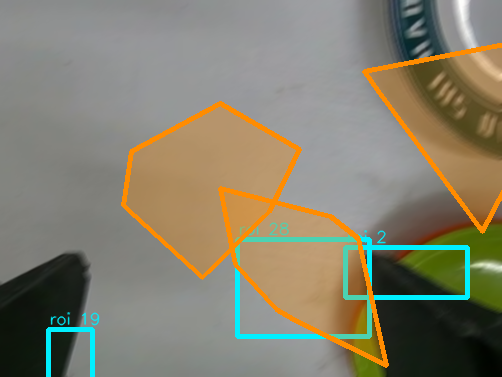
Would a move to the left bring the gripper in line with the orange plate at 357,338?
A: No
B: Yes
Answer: A
